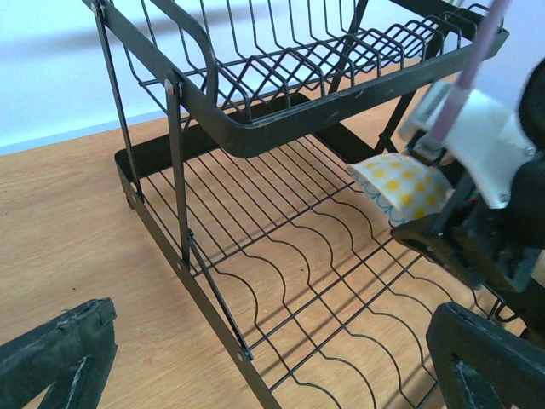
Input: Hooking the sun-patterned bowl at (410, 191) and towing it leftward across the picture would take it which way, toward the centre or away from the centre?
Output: toward the centre
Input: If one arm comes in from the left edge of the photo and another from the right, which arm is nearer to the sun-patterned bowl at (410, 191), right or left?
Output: right
